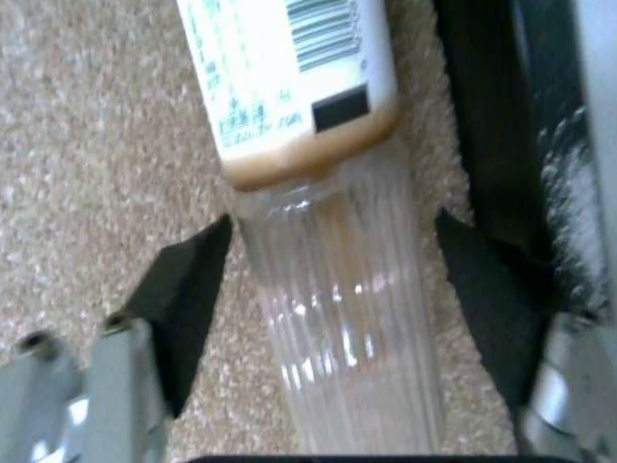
Taking depth into account, point (235, 58) and point (403, 94) are 7.0 centimetres apart.
Point (247, 70) sits 7.6 centimetres from the camera.
The Euclidean distance from point (134, 159) to point (247, 70) measures 8.1 centimetres.
